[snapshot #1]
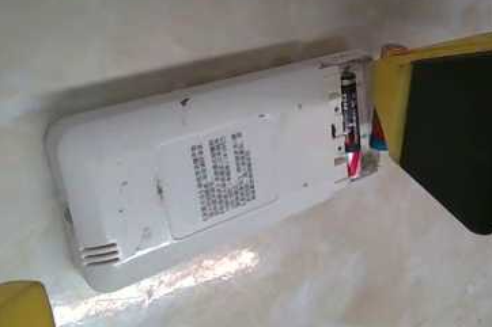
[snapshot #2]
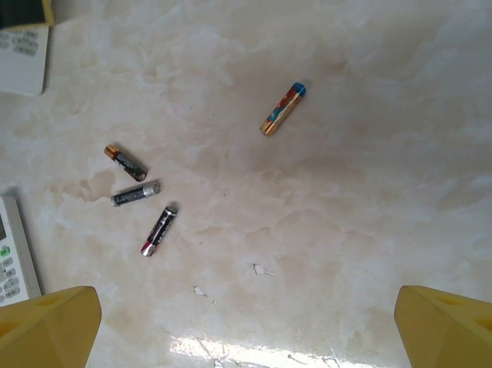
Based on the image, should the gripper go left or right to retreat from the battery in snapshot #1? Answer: Left
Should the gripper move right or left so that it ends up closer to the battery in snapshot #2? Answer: Left
